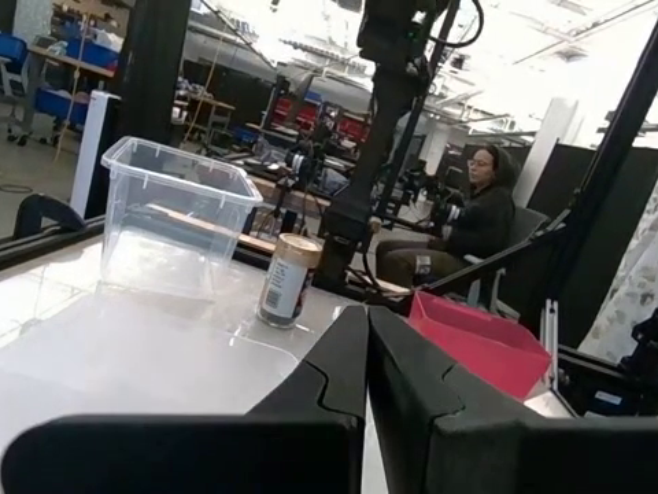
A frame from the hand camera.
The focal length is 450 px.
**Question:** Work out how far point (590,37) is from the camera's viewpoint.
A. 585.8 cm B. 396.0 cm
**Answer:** B. 396.0 cm

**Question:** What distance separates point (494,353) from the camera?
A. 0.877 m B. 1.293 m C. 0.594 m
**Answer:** C. 0.594 m

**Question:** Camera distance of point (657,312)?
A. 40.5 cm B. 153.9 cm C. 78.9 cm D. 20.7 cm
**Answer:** C. 78.9 cm

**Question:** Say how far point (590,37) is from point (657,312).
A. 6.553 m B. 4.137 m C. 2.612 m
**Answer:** B. 4.137 m

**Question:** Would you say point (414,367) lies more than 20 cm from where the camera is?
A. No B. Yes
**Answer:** A. No

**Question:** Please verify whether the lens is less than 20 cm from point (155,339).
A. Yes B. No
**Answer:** B. No

